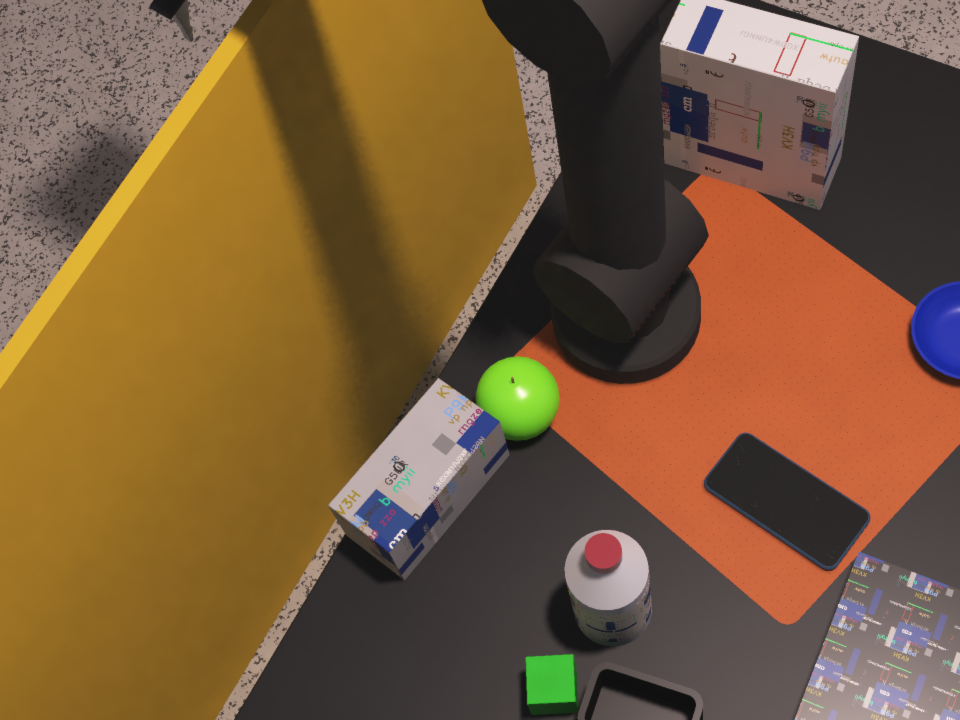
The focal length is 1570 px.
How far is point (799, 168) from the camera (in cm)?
149.6
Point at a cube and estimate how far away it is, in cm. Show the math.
Pixel: (552, 684)
Endpoints: (527, 685), (576, 683)
Apparent size = sqrt((576 - 527)**2 + (685 - 683)**2) = 49 px
Actual size ~ 4.2 cm
Depth = focal length * actual size / apparent size = 1570 * 4.2 / 49 = 134.6 cm
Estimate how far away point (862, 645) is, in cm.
133.1
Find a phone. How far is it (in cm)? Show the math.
Pixel: (787, 501)
Endpoints: (722, 456), (852, 545)
Apparent size = sqrt((852 - 722)**2 + (545 - 456)**2) = 158 px
Actual size ~ 14.1 cm
Depth = focal length * actual size / apparent size = 1570 * 14.1 / 158 = 140.1 cm
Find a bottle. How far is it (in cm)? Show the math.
Pixel: (609, 587)
Endpoints: (570, 596), (649, 580)
Apparent size = sqrt((649 - 570)**2 + (596 - 580)**2) = 81 px
Actual size ~ 6.7 cm
Depth = focal length * actual size / apparent size = 1570 * 6.7 / 81 = 129.9 cm
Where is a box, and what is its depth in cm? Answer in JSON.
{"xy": [755, 98], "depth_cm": 142.6}
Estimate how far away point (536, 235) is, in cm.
157.4
